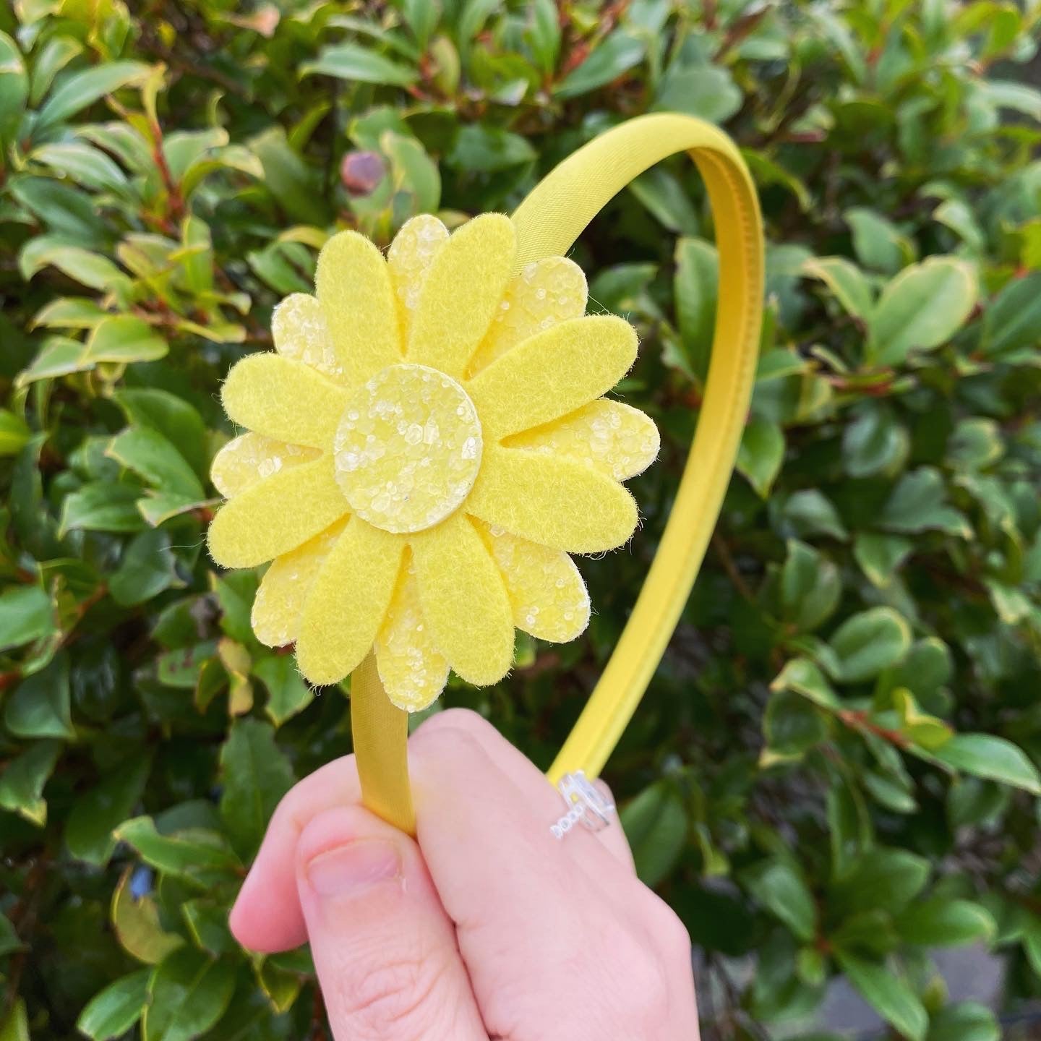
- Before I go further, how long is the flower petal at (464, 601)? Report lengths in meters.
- 0.027 m
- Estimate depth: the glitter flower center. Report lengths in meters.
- 0.178 m
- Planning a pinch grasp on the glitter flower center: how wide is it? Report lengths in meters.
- 0.023 m
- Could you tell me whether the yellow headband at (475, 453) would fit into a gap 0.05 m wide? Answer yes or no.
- No
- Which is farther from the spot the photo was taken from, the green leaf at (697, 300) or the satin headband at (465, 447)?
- The green leaf
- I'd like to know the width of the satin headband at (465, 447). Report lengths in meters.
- 0.117 m
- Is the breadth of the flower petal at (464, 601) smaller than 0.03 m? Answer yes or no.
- Yes
